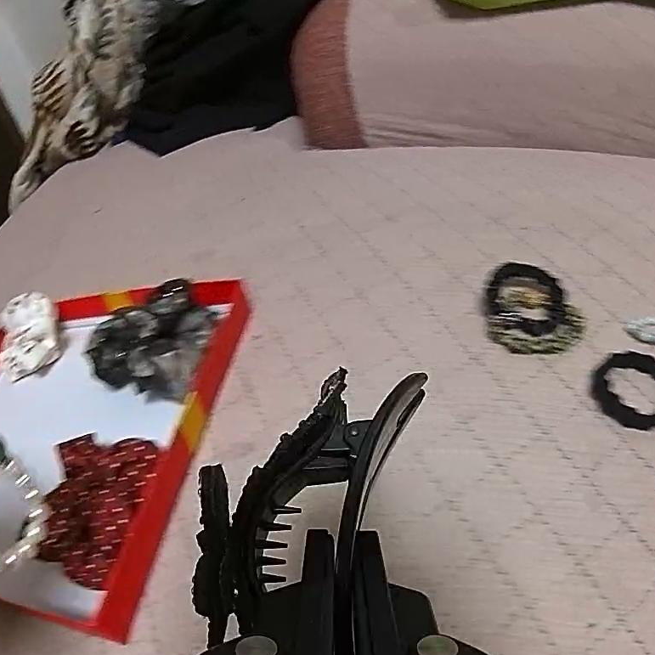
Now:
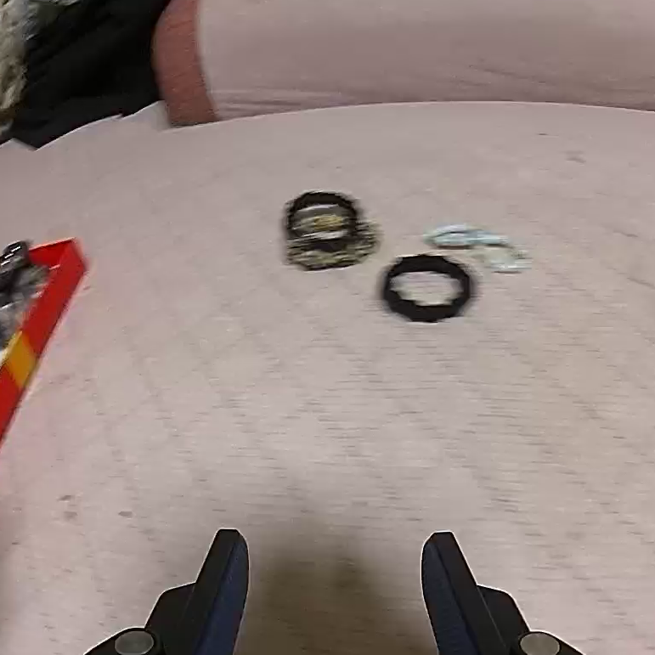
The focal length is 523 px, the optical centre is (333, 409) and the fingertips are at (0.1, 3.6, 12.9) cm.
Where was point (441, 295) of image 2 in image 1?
[651, 400]
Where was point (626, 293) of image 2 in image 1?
out of view
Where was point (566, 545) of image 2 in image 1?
out of view
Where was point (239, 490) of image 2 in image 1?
[472, 606]
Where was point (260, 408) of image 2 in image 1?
[485, 514]
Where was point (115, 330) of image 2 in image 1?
[299, 397]
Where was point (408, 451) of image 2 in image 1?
[632, 572]
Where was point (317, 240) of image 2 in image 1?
[524, 320]
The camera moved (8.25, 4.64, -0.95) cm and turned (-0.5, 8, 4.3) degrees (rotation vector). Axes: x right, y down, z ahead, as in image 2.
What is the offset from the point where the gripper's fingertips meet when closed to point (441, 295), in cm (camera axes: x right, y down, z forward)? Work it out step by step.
In image 1: (651, 400)
Lens distortion: too large to triangulate
Estimated depth ≈ 30.0 cm
Right of the camera ≈ 6.4 cm
Down from the camera ≈ -6.7 cm
From the fingertips = (right, down, depth) − fingertips = (6.4, -6.7, 30.0) − (0.1, 3.6, 12.9) = (6.3, -10.3, 17.1) cm
Between the fingers? no
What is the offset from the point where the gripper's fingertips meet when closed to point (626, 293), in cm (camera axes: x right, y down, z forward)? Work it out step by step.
In image 1: out of view, so can't triangulate
Estimated depth ≈ 27.4 cm
Right of the camera ≈ 17.7 cm
Down from the camera ≈ -7.0 cm
From the fingertips = (right, down, depth) − fingertips = (17.7, -7.0, 27.4) − (0.1, 3.6, 12.9) = (17.6, -10.6, 14.5) cm
Between the fingers? no
